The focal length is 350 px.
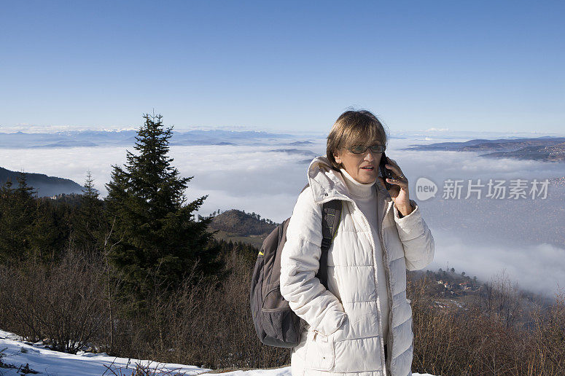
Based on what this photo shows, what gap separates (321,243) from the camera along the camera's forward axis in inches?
76.6

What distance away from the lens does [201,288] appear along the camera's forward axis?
59.7 ft

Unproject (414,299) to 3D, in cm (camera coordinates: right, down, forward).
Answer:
(377, 318, 1007)

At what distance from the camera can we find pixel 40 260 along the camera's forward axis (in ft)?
78.6

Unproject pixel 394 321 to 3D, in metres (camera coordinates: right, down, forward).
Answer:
(0.64, 0.77, 2.02)

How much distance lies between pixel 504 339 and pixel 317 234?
1316 centimetres

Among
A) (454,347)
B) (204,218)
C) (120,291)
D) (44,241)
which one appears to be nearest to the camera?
(454,347)

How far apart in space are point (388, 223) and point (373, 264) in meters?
0.28

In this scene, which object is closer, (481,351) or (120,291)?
(481,351)

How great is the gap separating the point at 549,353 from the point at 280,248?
11.5 metres

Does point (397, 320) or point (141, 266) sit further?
point (141, 266)

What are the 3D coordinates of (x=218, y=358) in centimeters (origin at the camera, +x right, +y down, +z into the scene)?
(-158, 422, 874)

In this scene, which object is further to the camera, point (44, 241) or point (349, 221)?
point (44, 241)

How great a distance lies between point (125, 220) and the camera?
18621 millimetres

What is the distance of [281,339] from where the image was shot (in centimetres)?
196

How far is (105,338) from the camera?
9.00m

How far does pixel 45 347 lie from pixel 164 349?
11.7ft

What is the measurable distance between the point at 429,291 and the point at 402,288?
10617mm

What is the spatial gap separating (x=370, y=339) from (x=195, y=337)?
37.3 feet

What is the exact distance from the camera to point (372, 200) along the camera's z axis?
2180mm

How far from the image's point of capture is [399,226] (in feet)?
6.70

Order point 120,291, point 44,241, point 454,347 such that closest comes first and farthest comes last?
point 454,347 → point 120,291 → point 44,241

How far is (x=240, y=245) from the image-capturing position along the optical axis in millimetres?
45341
